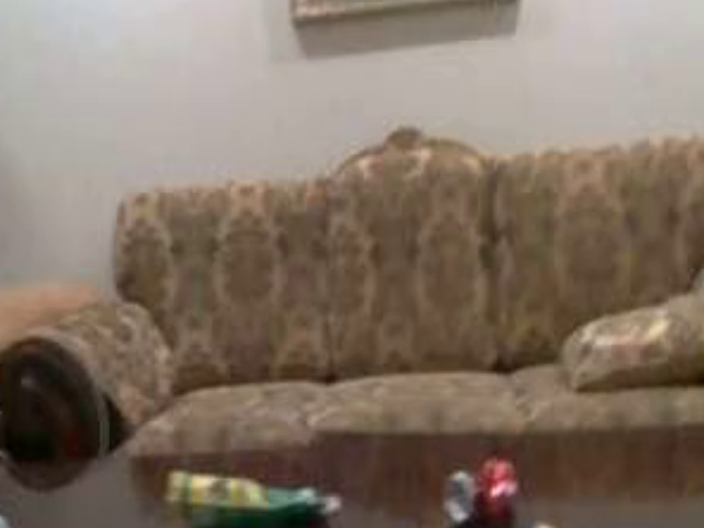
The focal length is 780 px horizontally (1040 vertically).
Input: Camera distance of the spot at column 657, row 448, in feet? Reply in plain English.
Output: In this image, the depth of the spot at column 657, row 448 is roughly 4.6 ft.
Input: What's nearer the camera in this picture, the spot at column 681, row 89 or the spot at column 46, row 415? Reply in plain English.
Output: Looking at the spot at column 681, row 89 and the spot at column 46, row 415, the camera sits closer to the spot at column 46, row 415.
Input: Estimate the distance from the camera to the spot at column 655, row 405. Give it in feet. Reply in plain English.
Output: From the viewpoint of this photo, the spot at column 655, row 405 is 6.3 ft away.
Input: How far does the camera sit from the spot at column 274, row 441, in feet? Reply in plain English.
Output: The spot at column 274, row 441 is at a depth of 6.4 ft.
